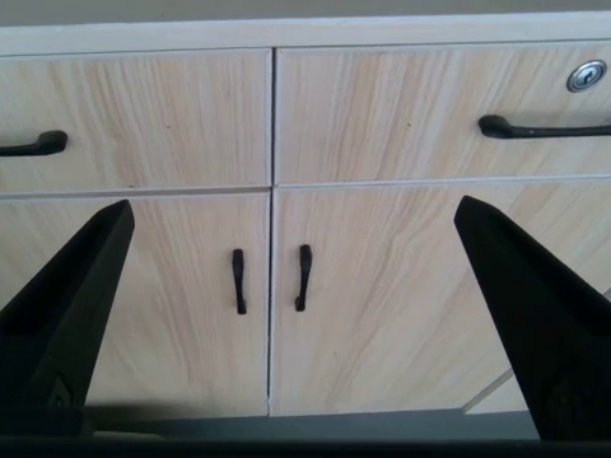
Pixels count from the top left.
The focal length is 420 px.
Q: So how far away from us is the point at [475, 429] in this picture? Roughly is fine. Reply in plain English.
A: Roughly 100 centimeters from the viewpoint.
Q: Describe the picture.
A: A gripper with two black fingers faces a light wood-grain cabinet with two drawers above two doors, all with dark handles.
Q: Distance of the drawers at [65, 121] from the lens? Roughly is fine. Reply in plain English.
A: About 30 centimeters from the camera.
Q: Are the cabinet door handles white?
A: No, they're black.
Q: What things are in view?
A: There are wooden drawers and cabinet doors, dark handles, a round metal lock, and two black gripper fingers.
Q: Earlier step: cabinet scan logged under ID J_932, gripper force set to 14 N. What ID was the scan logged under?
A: The scan was logged under ID J_932.
